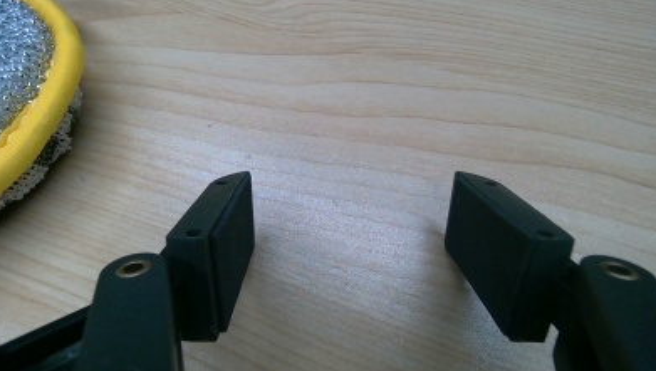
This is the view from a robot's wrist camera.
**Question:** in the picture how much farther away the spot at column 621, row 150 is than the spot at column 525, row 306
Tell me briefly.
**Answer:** Roughly 5.9 cm.

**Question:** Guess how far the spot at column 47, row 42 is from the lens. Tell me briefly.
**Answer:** Somewhere near 11.2 cm.

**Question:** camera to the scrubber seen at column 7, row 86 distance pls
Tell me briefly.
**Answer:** 10.0 cm or so.

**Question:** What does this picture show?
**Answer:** A black two-fingered gripper is held over a light wood-grain surface, with part of a silvery, yellow-edged scrubbing pad at the upper left.

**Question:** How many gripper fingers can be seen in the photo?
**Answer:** Two gripper fingers can be seen.

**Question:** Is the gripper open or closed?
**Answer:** It is open.

